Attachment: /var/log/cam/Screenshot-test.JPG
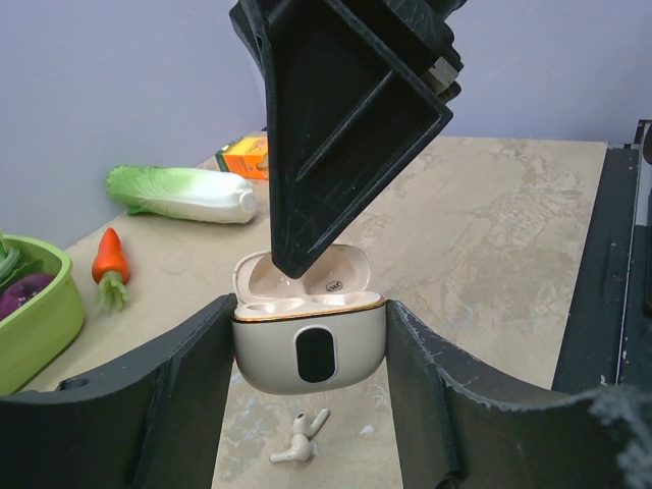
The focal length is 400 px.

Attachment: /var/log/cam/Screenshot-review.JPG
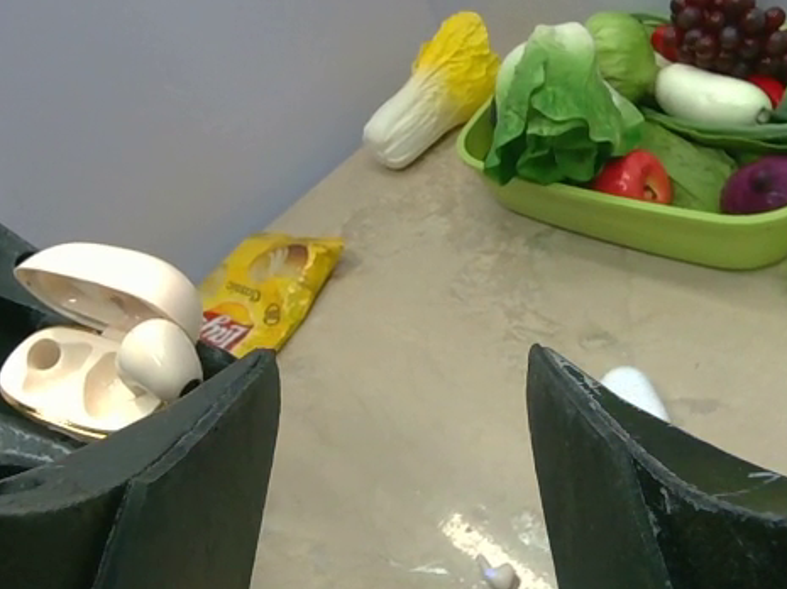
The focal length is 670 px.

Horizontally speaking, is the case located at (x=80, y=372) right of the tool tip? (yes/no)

no

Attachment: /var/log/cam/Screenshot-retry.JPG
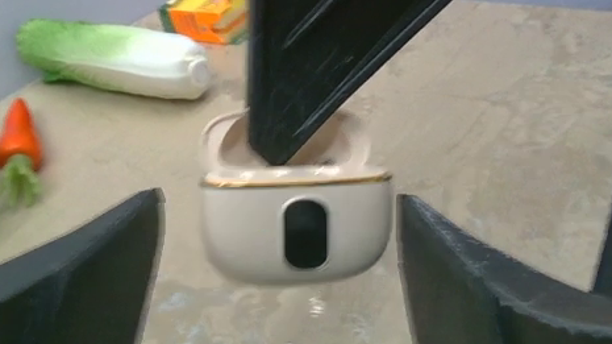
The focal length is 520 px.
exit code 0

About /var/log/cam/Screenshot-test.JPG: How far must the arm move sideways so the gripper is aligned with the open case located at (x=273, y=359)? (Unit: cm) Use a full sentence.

To be in line with the open case located at (x=273, y=359), the fingertips should slide 1.1 centimeters left.

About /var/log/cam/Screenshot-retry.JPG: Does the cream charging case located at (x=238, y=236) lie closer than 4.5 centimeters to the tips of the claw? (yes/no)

yes

